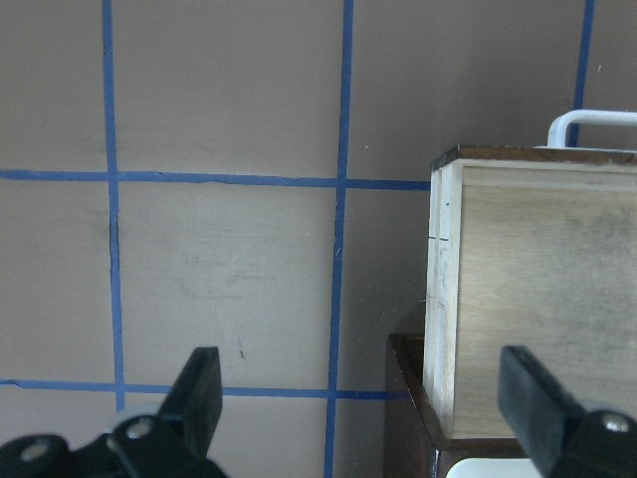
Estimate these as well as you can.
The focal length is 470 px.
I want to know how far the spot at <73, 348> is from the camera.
51.0 centimetres.

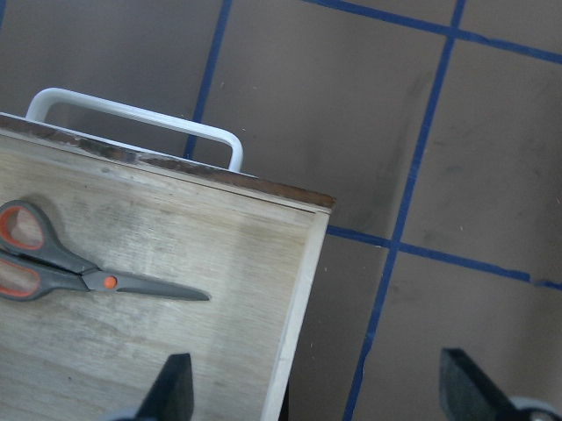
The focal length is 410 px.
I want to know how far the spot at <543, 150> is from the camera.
43.7 centimetres.

